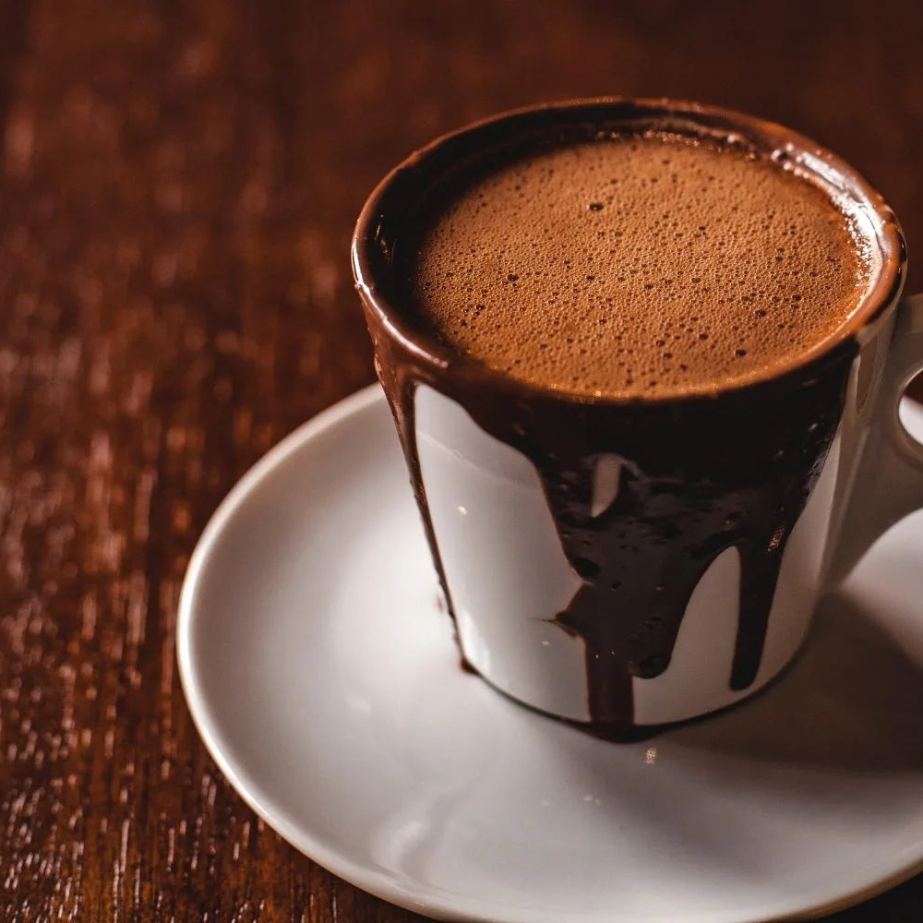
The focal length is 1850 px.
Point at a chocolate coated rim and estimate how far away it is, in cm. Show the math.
Position in the image: (617, 116)
Endpoints: (353, 236), (891, 211)
Size in the image = sqrt((891 - 353)^2 + (236 - 211)^2) = 539 px
True size ≈ 7.4 cm
Depth = focal length * true size / size in the image = 1850 * 7.4 / 539 = 25.4 cm
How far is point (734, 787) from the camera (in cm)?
25.2
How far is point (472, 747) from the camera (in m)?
0.257
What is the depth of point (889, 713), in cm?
26.1
